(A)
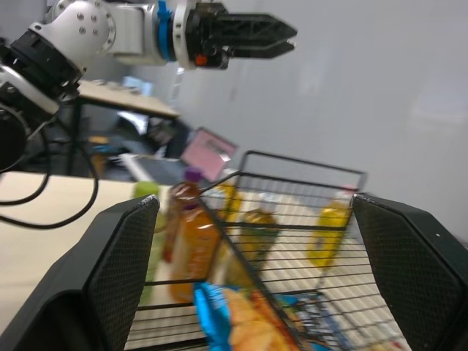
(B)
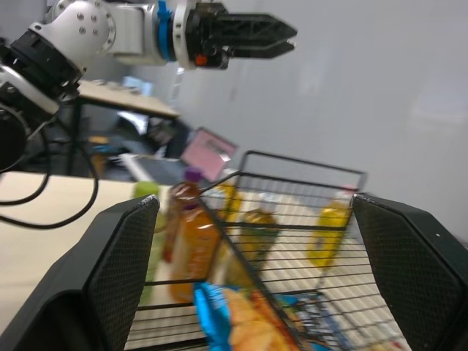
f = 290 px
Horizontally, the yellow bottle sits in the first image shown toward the right.
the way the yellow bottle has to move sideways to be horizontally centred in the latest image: left.
